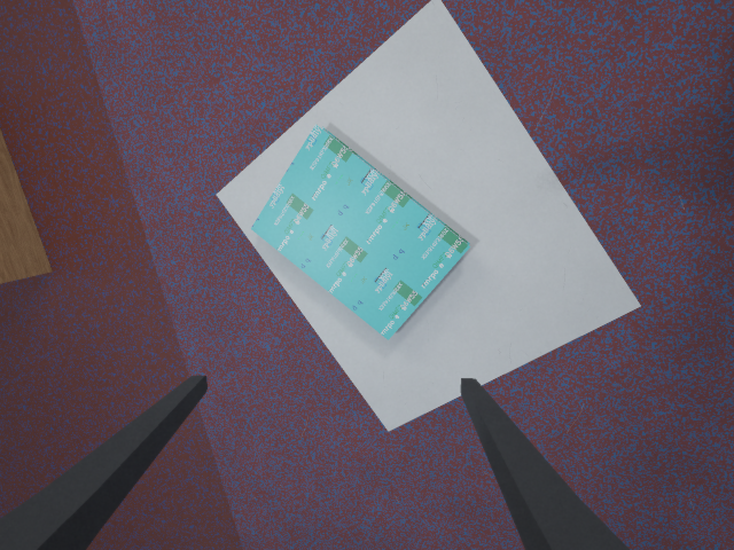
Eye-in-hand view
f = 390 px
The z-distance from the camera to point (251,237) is 16.4 inches.
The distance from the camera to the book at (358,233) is 14.5 inches.
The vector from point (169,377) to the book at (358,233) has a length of 66.6 inches.
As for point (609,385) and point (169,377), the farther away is point (169,377).
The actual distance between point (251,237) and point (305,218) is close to 3.0 inches.
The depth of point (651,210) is 12.8 inches.
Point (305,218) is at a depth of 14.9 inches.
